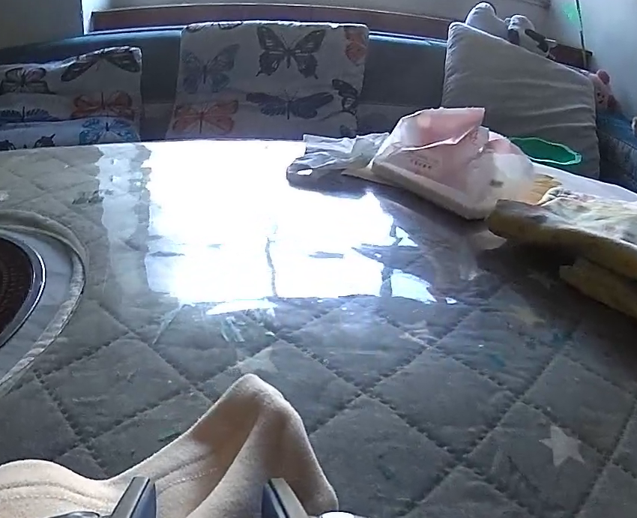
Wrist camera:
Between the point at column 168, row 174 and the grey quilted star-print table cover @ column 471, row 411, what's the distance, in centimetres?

35.0 cm.

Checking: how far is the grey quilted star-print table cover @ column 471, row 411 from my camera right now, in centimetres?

23.5 cm.

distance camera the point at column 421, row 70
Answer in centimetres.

187.8 cm.

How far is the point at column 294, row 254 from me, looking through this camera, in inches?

14.0 in.

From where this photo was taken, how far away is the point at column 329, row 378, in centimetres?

24.6 cm.

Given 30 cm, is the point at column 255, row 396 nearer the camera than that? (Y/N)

Y.

